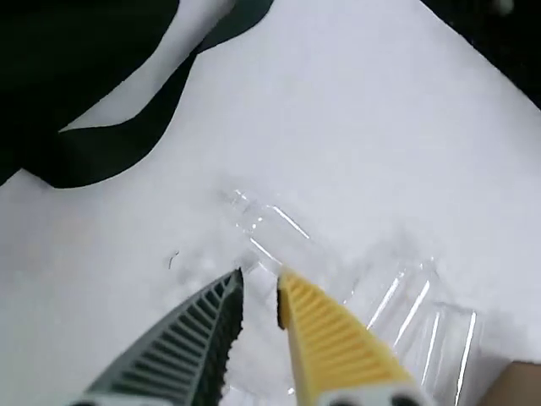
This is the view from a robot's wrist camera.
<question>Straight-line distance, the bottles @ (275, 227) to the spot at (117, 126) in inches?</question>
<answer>approximately 5.6 inches</answer>
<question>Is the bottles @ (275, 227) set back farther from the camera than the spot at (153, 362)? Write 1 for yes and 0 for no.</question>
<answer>1</answer>
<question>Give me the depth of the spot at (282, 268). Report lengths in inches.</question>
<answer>approximately 11.7 inches</answer>
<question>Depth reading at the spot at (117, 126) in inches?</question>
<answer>approximately 11.4 inches</answer>
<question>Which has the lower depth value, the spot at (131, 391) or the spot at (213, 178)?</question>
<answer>the spot at (131, 391)</answer>
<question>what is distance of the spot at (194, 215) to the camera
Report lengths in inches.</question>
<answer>approximately 11.5 inches</answer>
